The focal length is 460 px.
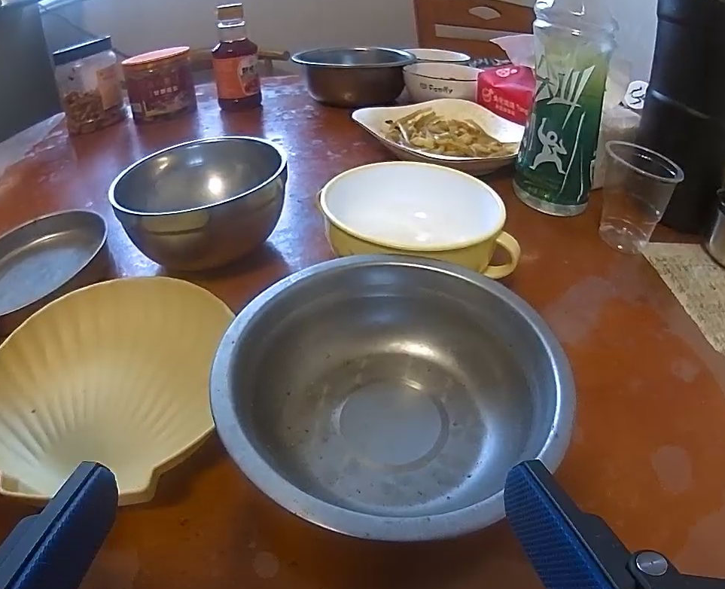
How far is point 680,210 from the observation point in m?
0.354

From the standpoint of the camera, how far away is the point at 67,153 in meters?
0.513

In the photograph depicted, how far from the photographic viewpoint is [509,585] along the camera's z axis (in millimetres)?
149

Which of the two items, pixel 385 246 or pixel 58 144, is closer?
pixel 385 246

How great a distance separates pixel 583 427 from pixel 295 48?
4.620ft

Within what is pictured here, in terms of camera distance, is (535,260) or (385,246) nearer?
(385,246)

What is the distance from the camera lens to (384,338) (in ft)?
0.766

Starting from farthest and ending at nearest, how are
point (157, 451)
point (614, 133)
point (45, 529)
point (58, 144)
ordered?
point (58, 144)
point (614, 133)
point (157, 451)
point (45, 529)

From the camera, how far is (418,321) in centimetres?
23.3

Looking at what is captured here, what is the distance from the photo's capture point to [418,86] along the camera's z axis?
0.522m

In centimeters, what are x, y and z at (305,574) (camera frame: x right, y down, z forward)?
(-2.0, 10.6, 15.3)

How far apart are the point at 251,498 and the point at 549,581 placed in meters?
0.133

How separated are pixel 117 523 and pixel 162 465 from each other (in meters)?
0.044

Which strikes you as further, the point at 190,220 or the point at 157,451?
the point at 190,220

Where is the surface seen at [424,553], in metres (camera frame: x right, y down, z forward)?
(0.027, 0.101, 0.161)

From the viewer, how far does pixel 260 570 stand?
0.153 m

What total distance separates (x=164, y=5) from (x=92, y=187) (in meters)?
1.123

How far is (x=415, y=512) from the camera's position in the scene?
171 millimetres

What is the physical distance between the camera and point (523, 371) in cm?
19.8

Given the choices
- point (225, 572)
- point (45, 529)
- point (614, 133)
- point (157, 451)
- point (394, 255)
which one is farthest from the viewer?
point (614, 133)

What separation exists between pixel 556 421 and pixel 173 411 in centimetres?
17.0

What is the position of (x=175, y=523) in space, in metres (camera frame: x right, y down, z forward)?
(-0.077, 0.095, 0.165)

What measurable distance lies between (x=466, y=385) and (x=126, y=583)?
17.8 centimetres
